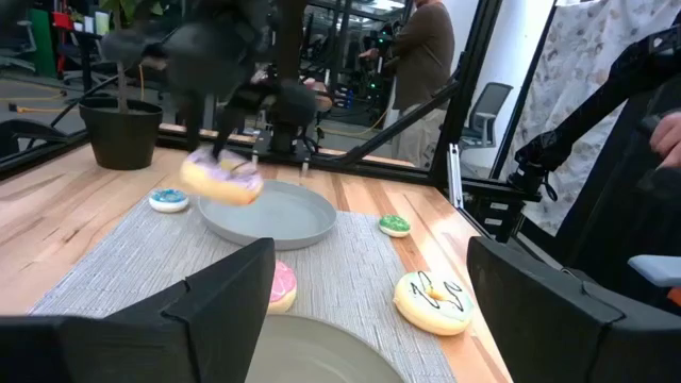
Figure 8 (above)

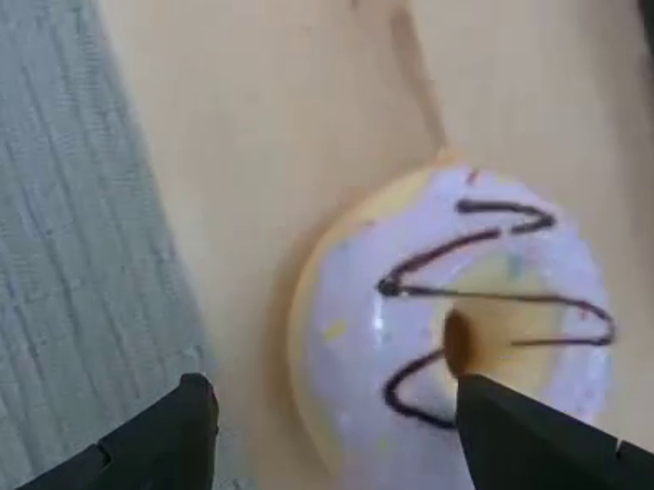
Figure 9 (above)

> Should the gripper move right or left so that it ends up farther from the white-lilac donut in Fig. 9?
Left.
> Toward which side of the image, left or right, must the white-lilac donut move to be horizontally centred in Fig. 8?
Right.
